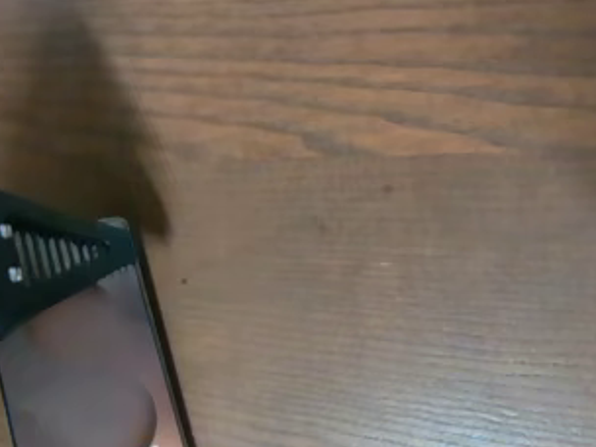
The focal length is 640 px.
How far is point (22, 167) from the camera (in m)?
0.393
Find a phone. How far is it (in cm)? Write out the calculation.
Position in the image: (87, 371)
Endpoints: (6, 405), (172, 364)
Size in pixels = sqrt((172 - 6)^2 + (405 - 364)^2) = 171 px
Physical size: about 8.7 cm
Depth = focal length * physical size / size in pixels = 640 * 8.7 / 171 = 32.6 cm
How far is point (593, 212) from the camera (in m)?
0.271
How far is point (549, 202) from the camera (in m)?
0.277
